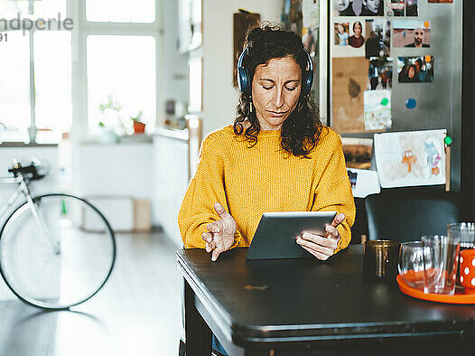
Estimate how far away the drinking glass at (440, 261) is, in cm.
150.2
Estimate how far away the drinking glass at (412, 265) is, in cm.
153.7
